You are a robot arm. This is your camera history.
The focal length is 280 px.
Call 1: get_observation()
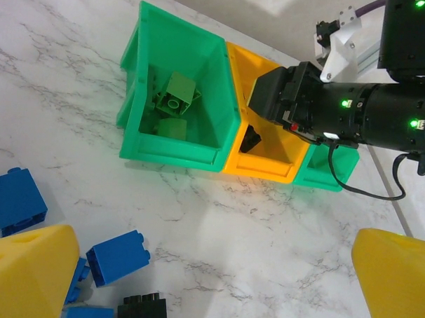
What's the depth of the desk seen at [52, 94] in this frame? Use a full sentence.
The picture puts the desk seen at [52, 94] at a depth of 288 mm.
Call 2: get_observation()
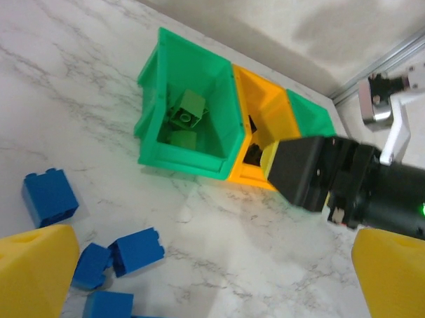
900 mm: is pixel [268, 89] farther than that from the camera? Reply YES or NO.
NO
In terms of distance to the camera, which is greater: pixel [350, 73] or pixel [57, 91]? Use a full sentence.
Depth comparison of pixel [350, 73] and pixel [57, 91]: the farther is pixel [350, 73].
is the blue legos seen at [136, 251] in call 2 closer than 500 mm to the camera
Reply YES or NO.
YES
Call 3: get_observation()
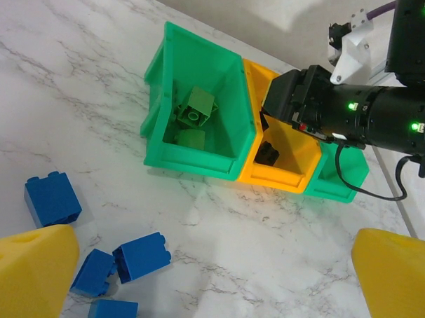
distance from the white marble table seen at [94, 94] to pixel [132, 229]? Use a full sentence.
The distance separating the white marble table seen at [94, 94] and pixel [132, 229] is roughly 171 mm.
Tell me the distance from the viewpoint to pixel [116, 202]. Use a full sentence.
By my estimate, pixel [116, 202] is 285 mm from the camera.
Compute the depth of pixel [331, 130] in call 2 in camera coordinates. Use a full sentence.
The camera sees pixel [331, 130] in call 2 at a depth of 520 mm.
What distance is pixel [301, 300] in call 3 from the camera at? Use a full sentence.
The camera sees pixel [301, 300] in call 3 at a depth of 354 mm.
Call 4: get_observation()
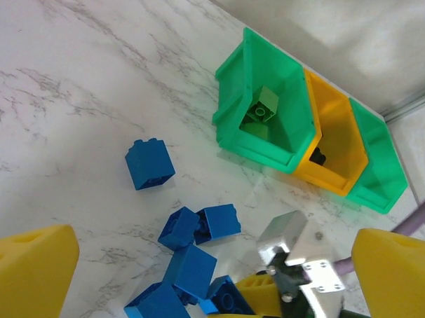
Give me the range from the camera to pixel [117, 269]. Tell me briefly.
Pixel [117, 269] has a depth from the camera of 235 mm.
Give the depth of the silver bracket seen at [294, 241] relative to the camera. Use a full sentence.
Measured from the camera, the silver bracket seen at [294, 241] is 175 mm away.
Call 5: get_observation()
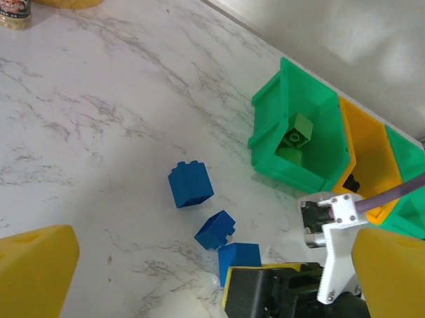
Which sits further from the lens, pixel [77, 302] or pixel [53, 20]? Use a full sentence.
Checking pixel [53, 20] against pixel [77, 302], the farther from the camera turns out to be pixel [53, 20].
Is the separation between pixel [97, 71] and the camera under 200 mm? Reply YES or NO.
NO
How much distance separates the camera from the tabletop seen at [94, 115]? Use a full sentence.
The estimated depth of the tabletop seen at [94, 115] from the camera is 299 mm.
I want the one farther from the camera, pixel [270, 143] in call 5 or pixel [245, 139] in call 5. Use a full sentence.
Looking at pixel [270, 143] in call 5 and pixel [245, 139] in call 5, the one further back is pixel [245, 139] in call 5.
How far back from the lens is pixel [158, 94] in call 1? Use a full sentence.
Along the camera's viewing axis, pixel [158, 94] in call 1 is 333 mm out.
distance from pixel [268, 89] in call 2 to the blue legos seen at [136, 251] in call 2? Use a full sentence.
The estimated distance from the blue legos seen at [136, 251] in call 2 to pixel [268, 89] in call 2 is 338 mm.
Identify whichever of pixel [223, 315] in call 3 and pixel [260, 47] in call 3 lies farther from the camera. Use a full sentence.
Seen from the camera, of pixel [223, 315] in call 3 and pixel [260, 47] in call 3 the further one is pixel [260, 47] in call 3.
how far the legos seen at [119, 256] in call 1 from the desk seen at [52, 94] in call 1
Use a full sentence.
The distance from the legos seen at [119, 256] in call 1 to the desk seen at [52, 94] in call 1 is 187 mm.
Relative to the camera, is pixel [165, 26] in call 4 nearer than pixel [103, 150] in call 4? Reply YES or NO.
NO
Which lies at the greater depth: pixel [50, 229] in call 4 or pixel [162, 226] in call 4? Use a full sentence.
Looking at pixel [50, 229] in call 4 and pixel [162, 226] in call 4, the one further back is pixel [162, 226] in call 4.
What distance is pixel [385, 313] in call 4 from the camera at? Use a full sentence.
The picture puts pixel [385, 313] in call 4 at a depth of 82 mm.
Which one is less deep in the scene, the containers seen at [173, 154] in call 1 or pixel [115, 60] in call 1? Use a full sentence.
Comparing the containers seen at [173, 154] in call 1 and pixel [115, 60] in call 1, the smaller distance from the camera belongs to the containers seen at [173, 154] in call 1.
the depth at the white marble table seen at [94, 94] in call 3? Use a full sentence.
Along the camera's viewing axis, the white marble table seen at [94, 94] in call 3 is 331 mm out.
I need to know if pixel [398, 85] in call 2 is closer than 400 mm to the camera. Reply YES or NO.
YES
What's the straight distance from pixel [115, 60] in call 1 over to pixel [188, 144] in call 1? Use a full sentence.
The 3D distance between pixel [115, 60] in call 1 and pixel [188, 144] in call 1 comes to 164 mm.
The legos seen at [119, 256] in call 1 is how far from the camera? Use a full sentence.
In camera coordinates, the legos seen at [119, 256] in call 1 has a depth of 224 mm.
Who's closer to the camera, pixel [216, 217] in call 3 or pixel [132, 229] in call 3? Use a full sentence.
Of pixel [216, 217] in call 3 and pixel [132, 229] in call 3, the one in front from the camera's view is pixel [132, 229] in call 3.
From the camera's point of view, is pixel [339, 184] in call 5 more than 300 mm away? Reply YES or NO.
YES
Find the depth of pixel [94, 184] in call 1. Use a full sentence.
Looking through the camera, pixel [94, 184] in call 1 is about 271 mm away.
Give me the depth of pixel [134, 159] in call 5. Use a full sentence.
In camera coordinates, pixel [134, 159] in call 5 has a depth of 300 mm.
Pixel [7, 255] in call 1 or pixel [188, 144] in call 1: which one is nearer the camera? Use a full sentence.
Of pixel [7, 255] in call 1 and pixel [188, 144] in call 1, the one in front from the camera's view is pixel [7, 255] in call 1.
